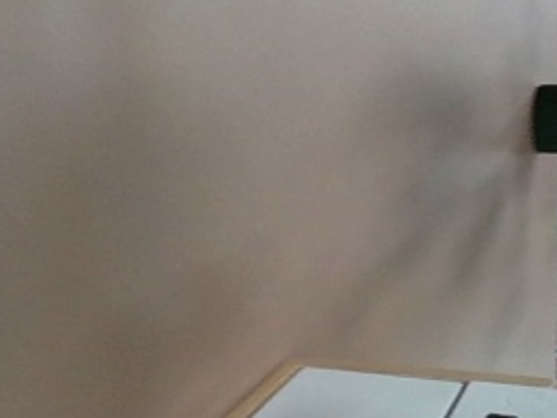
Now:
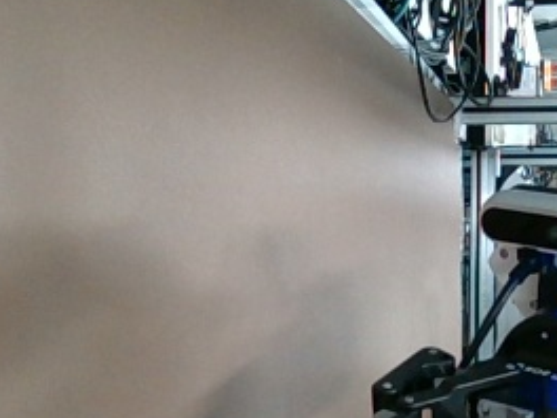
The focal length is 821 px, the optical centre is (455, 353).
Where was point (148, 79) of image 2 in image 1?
out of view
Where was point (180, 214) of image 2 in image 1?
out of view
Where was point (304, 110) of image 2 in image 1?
out of view
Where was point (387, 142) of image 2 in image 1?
out of view
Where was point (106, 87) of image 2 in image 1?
out of view
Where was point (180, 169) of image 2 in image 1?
out of view
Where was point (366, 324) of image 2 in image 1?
out of view
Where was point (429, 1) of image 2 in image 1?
out of view
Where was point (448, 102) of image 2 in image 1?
out of view
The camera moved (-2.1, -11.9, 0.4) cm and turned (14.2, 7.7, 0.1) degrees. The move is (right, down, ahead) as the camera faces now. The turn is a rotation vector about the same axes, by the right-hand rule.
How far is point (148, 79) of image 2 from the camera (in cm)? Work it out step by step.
Match in image 1: out of view, so can't triangulate
Depth ~ 37.9 cm
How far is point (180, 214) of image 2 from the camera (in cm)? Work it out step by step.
Match in image 1: out of view, so can't triangulate
Depth ~ 41.6 cm
